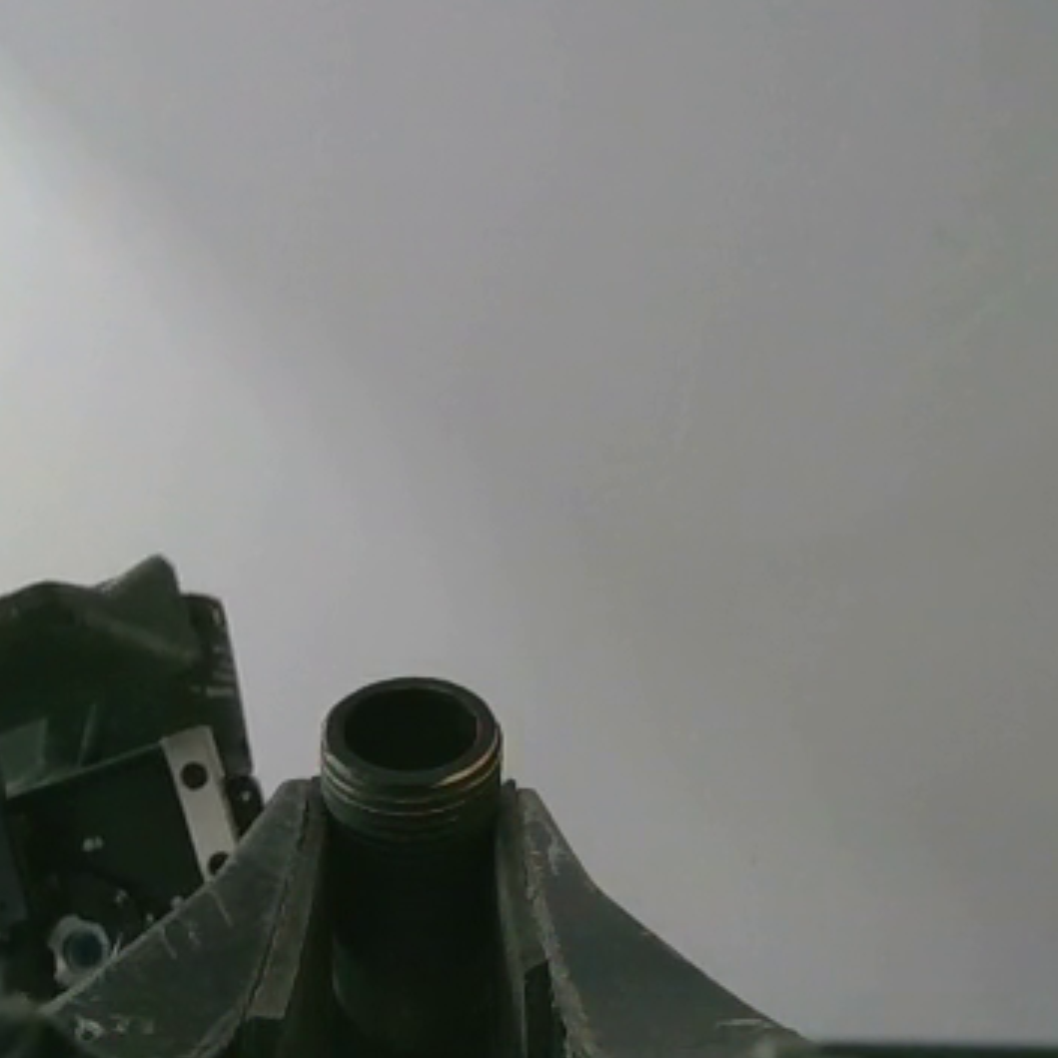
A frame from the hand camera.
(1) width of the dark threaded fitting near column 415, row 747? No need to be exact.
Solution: approx. 2 cm
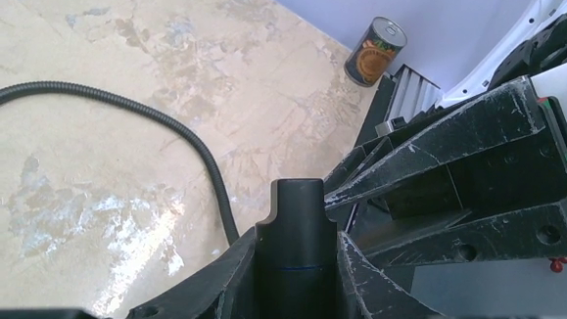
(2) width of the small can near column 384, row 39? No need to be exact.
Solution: approx. 7 cm
